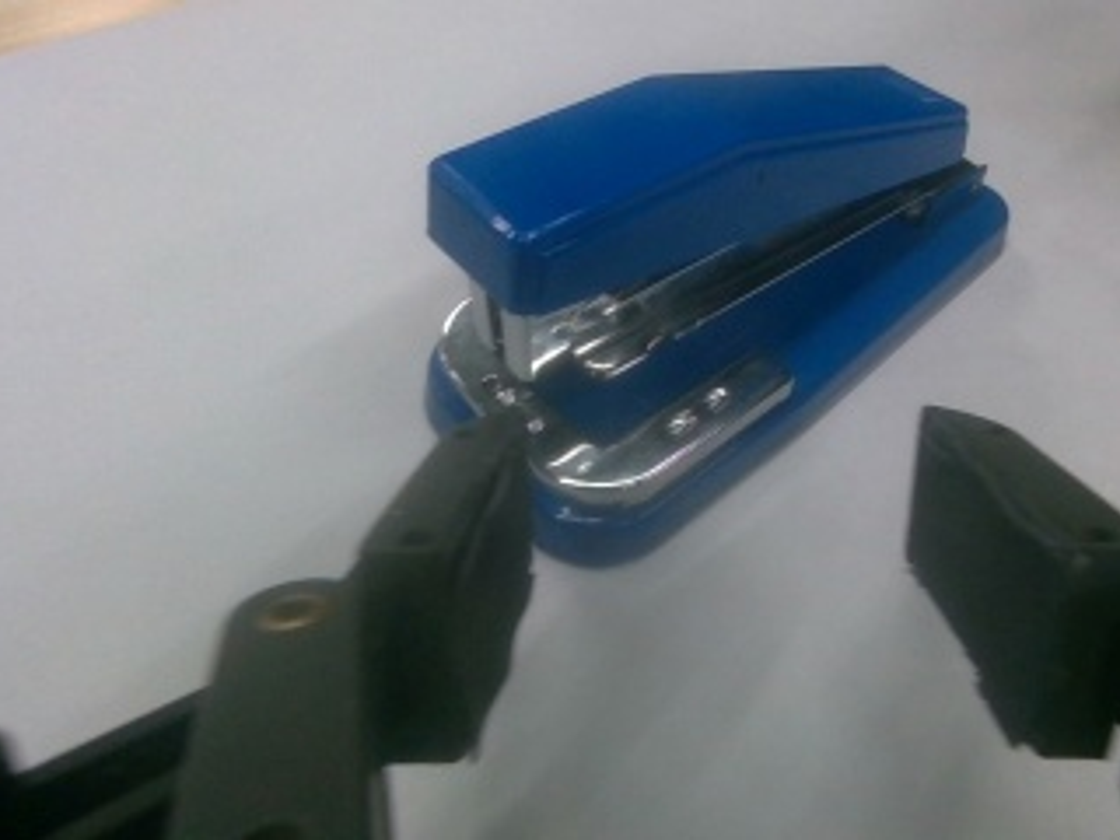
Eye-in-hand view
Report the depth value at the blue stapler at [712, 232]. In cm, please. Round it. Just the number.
11
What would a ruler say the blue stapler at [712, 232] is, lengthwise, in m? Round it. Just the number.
0.11
